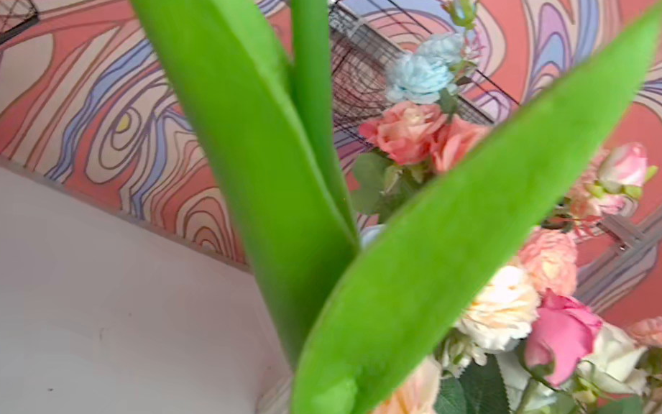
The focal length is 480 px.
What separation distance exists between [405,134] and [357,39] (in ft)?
0.898

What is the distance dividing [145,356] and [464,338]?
467 millimetres

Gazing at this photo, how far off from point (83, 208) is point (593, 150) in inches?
31.84

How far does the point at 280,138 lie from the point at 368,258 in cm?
2.4

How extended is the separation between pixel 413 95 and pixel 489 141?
1.431ft

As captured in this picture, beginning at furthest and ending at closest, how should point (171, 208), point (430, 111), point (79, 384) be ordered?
point (171, 208), point (79, 384), point (430, 111)

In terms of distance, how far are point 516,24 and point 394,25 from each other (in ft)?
0.632

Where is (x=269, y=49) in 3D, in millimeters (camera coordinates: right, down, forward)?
(-10, -25, 79)

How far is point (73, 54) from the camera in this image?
2.223ft

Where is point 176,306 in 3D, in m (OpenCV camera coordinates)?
(-0.237, 0.141, 0.745)

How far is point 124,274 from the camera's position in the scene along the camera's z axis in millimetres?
725

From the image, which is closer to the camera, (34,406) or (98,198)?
(34,406)

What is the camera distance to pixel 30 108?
0.711 m

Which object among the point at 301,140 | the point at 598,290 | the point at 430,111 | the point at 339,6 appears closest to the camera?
the point at 301,140

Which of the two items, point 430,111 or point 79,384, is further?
point 79,384

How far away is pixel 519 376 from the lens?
37.4cm

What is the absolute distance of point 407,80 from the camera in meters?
0.494

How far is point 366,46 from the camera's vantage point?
690 millimetres

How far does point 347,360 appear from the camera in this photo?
0.086 metres

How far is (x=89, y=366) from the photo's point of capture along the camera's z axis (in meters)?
0.600

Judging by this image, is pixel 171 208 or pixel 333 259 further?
pixel 171 208

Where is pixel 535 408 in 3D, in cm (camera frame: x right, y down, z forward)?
(15.9, 14.6, 38.6)

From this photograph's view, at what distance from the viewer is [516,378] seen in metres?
0.375
